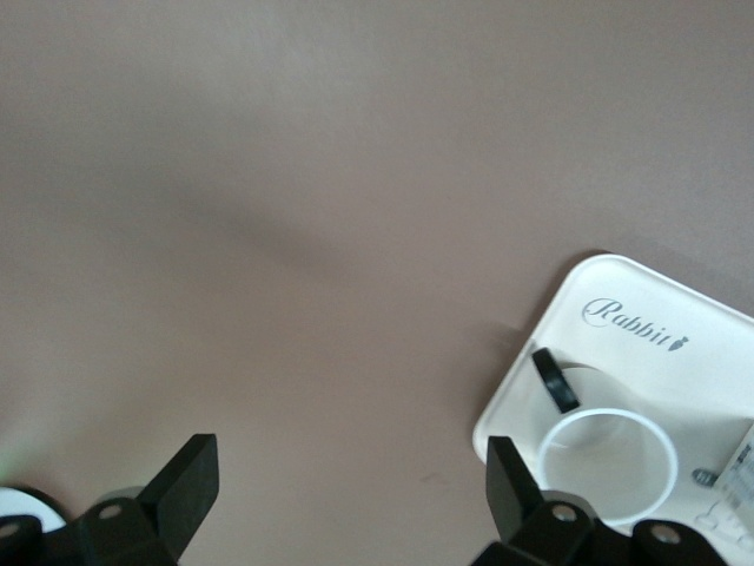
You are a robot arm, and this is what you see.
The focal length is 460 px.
(1) If someone blew on the cup from the side facing away from the middle of the photo, which way would it drift in the image, left or right?
Solution: left
(2) With 12 o'clock as straight ahead, which is closer to the direction of the black handle for a viewer at the camera looking where it looks: 9 o'clock or 3 o'clock?
Solution: 3 o'clock
(3) Should a person facing the camera turn left to look at the cup?
Solution: yes
